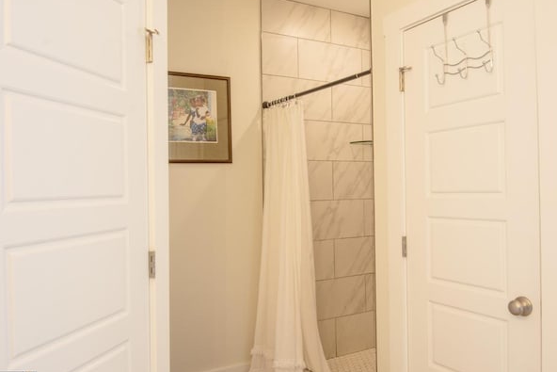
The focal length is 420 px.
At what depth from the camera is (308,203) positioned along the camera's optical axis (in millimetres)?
2704

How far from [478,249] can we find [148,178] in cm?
127

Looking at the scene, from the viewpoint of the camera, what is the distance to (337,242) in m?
3.33

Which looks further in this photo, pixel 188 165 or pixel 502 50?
pixel 188 165

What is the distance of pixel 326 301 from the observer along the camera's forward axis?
3250 mm

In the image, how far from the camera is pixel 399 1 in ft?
6.44

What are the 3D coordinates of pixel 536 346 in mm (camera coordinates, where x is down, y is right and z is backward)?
(547, 883, -1427)

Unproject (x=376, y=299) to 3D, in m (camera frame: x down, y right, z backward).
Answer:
(0.57, 0.49, -2.10)

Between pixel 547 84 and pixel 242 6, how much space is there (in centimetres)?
223

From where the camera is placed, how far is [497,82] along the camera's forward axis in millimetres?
1551

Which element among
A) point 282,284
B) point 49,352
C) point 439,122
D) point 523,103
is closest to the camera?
point 49,352

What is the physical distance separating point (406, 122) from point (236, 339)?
196 cm

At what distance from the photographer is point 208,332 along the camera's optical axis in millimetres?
2877

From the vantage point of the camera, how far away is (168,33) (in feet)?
9.06

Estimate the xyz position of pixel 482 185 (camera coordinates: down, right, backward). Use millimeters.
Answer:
(-3, 778, -1601)

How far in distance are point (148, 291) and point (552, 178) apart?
1415mm

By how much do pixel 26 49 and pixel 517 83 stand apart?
5.03 feet

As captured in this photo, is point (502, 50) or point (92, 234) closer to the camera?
point (92, 234)

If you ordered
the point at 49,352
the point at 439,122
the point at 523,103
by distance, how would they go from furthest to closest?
the point at 439,122 > the point at 523,103 > the point at 49,352

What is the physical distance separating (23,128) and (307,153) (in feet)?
7.70

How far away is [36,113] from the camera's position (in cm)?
108

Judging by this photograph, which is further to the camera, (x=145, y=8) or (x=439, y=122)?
(x=439, y=122)

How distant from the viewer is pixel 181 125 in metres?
2.80
